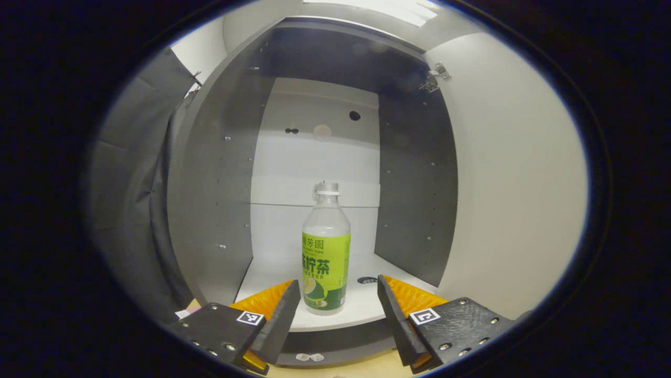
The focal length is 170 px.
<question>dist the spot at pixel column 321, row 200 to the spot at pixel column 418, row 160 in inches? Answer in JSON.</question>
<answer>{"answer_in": 10.2}</answer>
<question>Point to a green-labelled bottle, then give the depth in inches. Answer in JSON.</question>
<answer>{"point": [325, 252], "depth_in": 7.3}</answer>
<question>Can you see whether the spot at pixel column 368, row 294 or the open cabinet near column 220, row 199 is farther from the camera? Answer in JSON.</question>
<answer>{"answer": "spot at pixel column 368, row 294"}</answer>
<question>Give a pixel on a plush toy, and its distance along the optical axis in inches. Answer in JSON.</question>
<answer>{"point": null, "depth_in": null}</answer>
